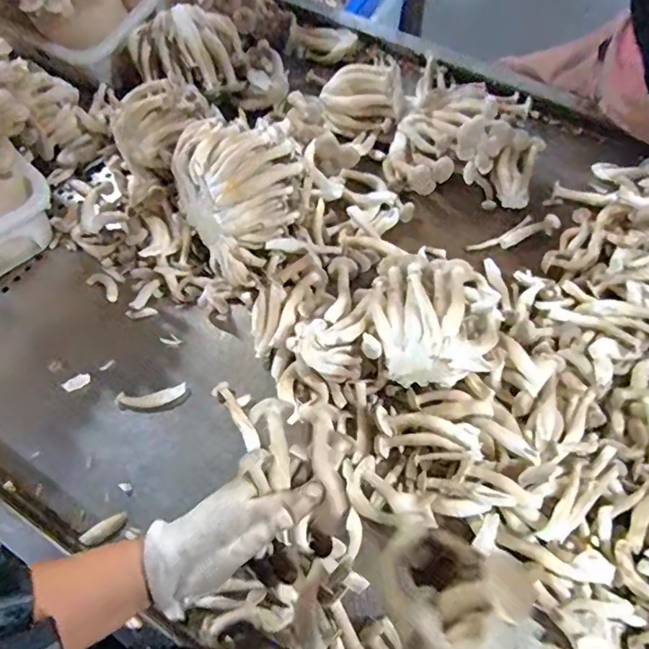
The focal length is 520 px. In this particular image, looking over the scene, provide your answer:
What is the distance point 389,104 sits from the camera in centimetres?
73.6

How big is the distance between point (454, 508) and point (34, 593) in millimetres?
369

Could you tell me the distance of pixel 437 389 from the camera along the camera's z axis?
56.4 centimetres

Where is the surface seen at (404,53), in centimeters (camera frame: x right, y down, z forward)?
(13.8, -47.0, 89.3)

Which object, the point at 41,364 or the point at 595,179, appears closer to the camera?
the point at 41,364

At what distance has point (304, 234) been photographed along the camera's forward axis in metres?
0.673

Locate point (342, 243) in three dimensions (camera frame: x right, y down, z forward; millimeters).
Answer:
(24, -106, 673)

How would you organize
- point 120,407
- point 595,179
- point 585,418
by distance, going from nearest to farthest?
point 585,418
point 120,407
point 595,179

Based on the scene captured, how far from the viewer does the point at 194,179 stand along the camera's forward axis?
57.3cm

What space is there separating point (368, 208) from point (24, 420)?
0.507 metres

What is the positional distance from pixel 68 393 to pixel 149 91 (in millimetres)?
375

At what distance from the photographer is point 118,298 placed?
67.5cm

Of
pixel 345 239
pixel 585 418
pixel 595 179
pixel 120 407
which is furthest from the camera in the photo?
pixel 595 179

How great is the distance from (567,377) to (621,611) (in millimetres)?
231

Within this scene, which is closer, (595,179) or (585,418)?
(585,418)

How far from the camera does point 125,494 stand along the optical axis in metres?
0.566

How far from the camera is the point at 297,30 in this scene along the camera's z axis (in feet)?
2.802

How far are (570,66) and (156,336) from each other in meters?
0.762

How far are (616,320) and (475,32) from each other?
1287mm

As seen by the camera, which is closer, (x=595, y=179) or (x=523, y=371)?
(x=523, y=371)

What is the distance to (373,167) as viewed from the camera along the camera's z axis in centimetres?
77.8

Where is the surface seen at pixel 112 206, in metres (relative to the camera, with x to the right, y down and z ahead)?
(-0.306, -0.170, 0.742)

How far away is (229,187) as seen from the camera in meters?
0.563
